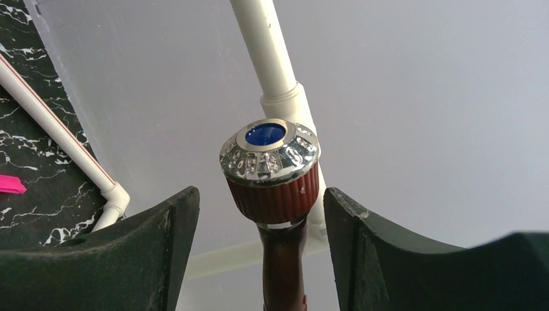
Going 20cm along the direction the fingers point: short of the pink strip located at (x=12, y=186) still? no
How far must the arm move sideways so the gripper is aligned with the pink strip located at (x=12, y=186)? Approximately 31.9cm to the left.
